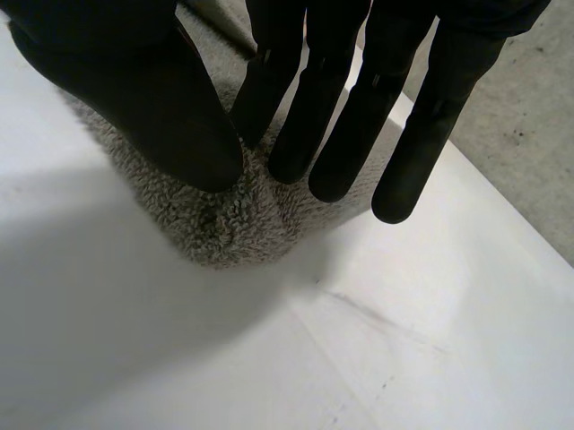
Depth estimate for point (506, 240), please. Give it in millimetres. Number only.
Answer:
383
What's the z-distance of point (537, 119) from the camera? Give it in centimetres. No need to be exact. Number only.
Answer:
51
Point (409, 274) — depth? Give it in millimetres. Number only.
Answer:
204
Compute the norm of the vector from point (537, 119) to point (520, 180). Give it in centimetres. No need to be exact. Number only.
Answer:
9
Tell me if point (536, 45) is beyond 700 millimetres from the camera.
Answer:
No
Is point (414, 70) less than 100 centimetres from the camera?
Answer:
Yes
